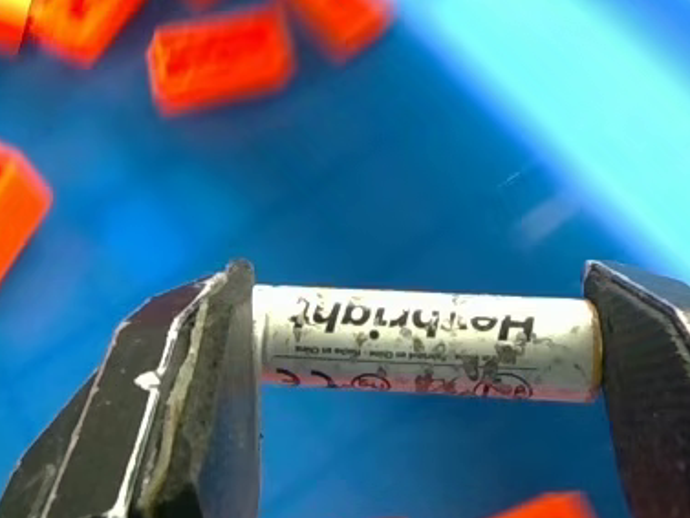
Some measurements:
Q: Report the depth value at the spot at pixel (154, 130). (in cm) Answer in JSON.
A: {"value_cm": 17}
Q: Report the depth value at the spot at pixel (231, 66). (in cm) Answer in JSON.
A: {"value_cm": 16}
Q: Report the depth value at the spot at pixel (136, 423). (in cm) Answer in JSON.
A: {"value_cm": 6}
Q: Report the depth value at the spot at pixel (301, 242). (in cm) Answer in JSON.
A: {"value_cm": 16}
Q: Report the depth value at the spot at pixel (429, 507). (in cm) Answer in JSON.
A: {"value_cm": 13}
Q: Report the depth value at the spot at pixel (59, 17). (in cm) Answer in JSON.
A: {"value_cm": 17}
